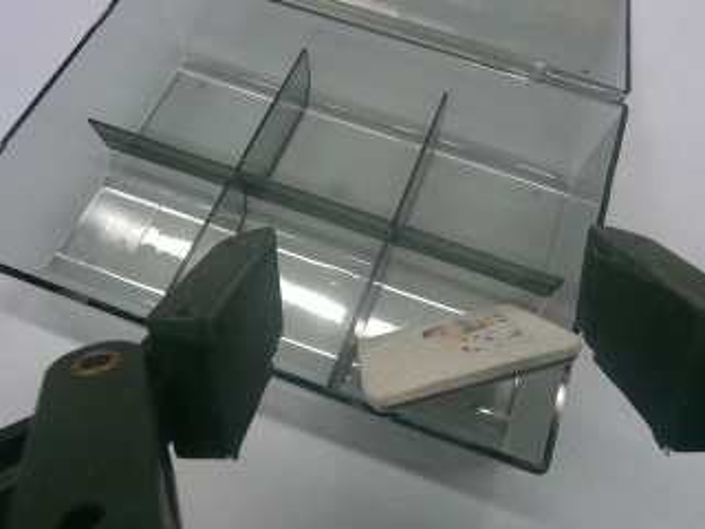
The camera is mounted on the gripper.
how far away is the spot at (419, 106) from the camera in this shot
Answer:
about 20.4 centimetres
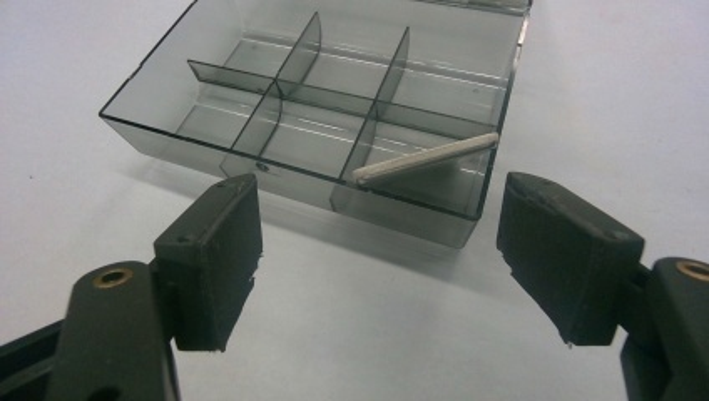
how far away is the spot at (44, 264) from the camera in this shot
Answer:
about 19.0 centimetres
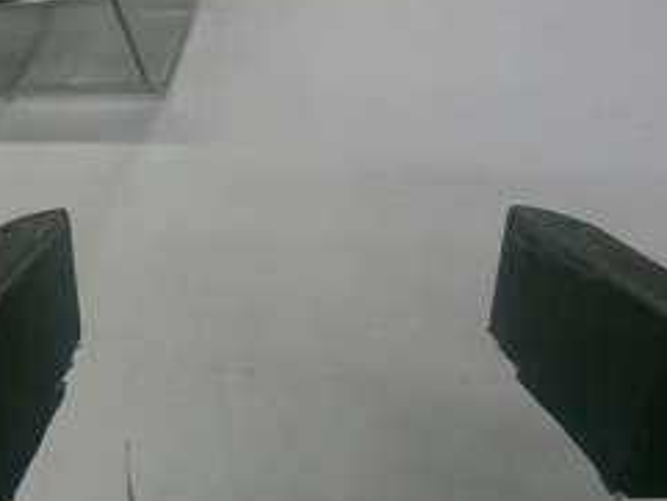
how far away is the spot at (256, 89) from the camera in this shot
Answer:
about 19.5 centimetres
